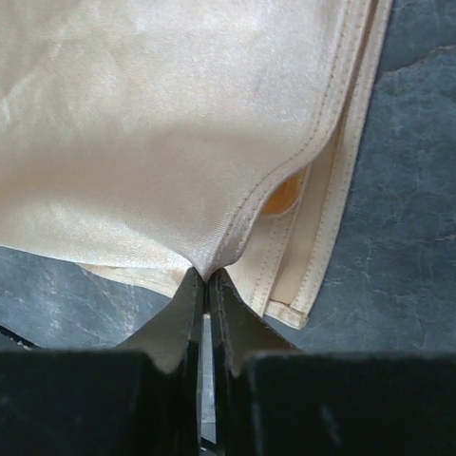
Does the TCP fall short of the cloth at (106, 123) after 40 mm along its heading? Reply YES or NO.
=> YES.
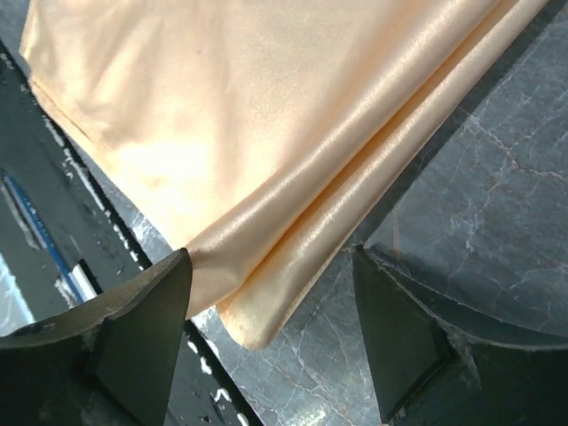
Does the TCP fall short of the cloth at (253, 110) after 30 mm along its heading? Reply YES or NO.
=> YES.
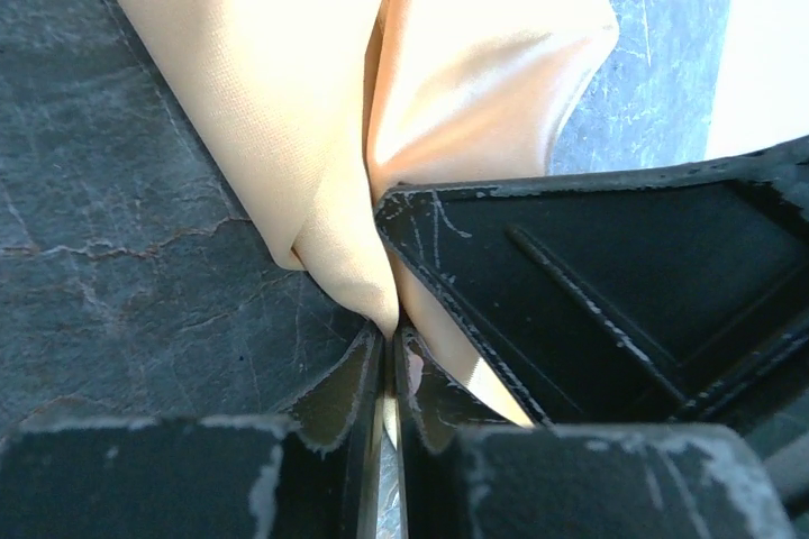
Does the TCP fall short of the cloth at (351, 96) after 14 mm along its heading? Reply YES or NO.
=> YES.
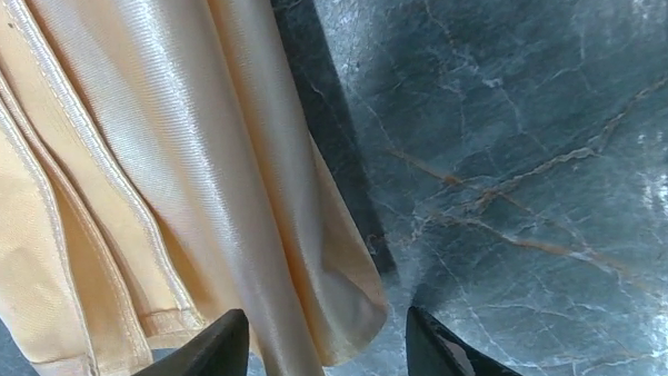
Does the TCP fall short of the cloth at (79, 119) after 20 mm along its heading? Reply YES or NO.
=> YES.
